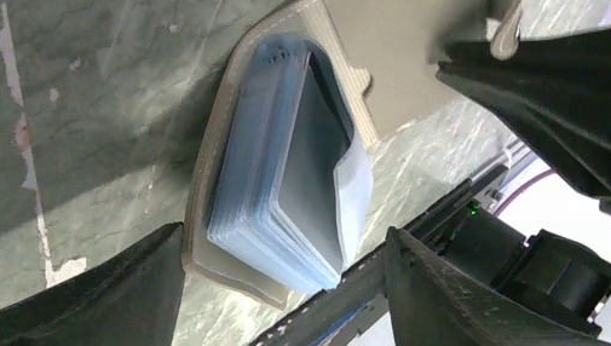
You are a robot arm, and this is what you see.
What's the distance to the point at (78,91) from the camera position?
0.132 metres
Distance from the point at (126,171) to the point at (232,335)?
0.152 metres
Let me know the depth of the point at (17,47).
0.115 metres
